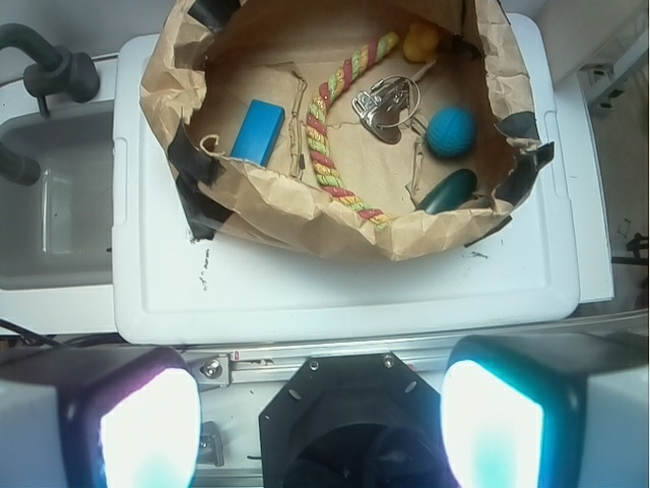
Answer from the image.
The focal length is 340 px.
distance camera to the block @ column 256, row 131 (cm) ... 28.4
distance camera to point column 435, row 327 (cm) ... 27.8
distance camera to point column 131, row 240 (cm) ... 28.8
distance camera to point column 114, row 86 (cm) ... 30.7
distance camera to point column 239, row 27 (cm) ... 27.4
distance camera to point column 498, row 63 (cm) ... 19.5
